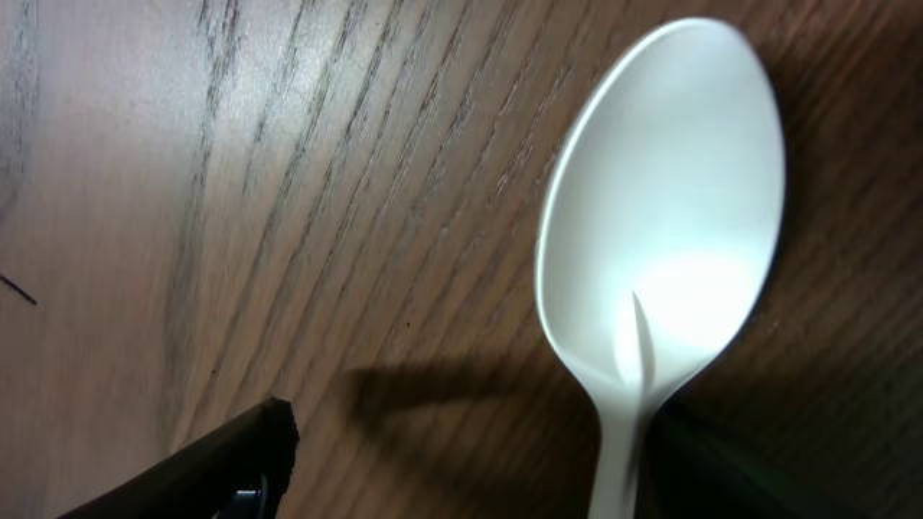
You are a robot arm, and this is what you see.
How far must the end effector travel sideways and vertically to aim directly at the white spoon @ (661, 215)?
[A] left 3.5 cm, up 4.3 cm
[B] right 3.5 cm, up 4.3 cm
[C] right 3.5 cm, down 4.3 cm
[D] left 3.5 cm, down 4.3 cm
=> [B]
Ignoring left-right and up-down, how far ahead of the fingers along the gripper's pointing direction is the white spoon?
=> 0.6 cm
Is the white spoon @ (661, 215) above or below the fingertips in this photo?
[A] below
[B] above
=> [B]
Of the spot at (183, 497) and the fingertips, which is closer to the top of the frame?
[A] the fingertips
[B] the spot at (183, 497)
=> [A]
